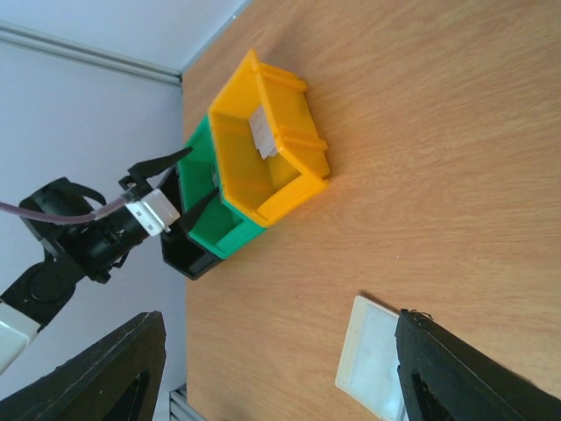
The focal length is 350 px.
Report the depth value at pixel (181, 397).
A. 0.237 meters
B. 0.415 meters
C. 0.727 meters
C
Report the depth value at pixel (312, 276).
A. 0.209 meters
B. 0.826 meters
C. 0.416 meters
C
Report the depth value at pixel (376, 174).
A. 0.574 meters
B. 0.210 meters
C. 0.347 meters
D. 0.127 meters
C
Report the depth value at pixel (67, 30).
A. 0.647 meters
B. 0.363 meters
A
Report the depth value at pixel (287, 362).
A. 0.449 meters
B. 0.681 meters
A
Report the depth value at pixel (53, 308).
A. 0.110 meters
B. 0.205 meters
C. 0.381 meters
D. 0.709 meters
C
